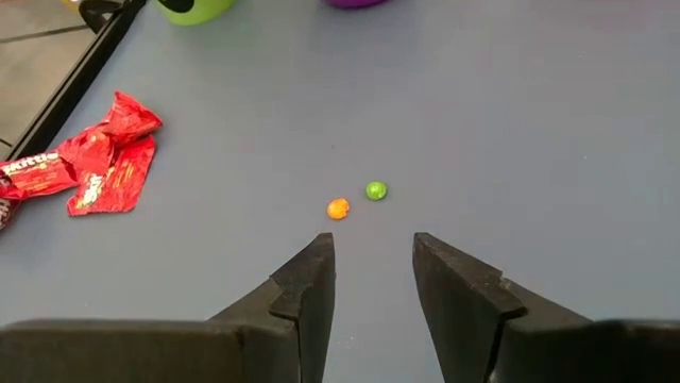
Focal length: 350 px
[INFO] tool tip to the orange-red candy wrapper at column 109, row 190 along axis (metres): 0.200
[INFO] the orange-red candy wrapper at column 109, row 190 left/right from fingers (metres): left 0.226
